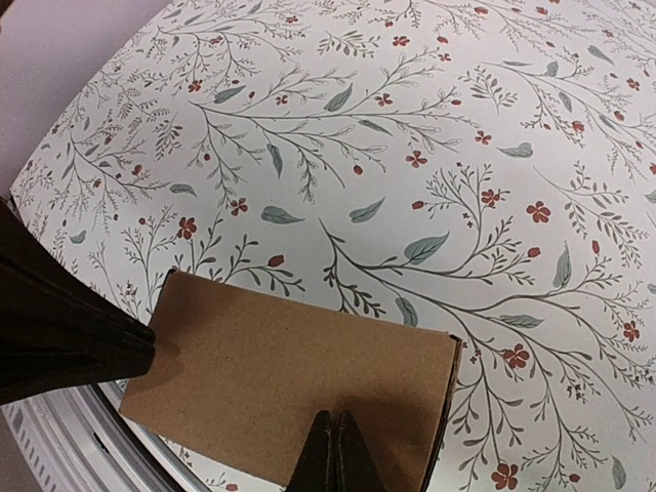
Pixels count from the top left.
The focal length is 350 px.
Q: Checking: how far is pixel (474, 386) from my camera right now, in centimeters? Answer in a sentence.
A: The camera is separated from pixel (474, 386) by 17.9 centimeters.
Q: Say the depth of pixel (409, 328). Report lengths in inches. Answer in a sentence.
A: The depth of pixel (409, 328) is 4.1 inches.
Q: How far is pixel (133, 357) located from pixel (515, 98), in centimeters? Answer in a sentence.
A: Going straight from pixel (133, 357) to pixel (515, 98) covers 29.7 centimeters.
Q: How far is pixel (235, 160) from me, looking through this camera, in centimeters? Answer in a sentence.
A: The estimated depth of pixel (235, 160) from the camera is 26.9 centimeters.
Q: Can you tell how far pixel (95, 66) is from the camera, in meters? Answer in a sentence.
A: Pixel (95, 66) is at a depth of 0.409 meters.
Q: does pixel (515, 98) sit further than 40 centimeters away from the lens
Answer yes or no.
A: No.
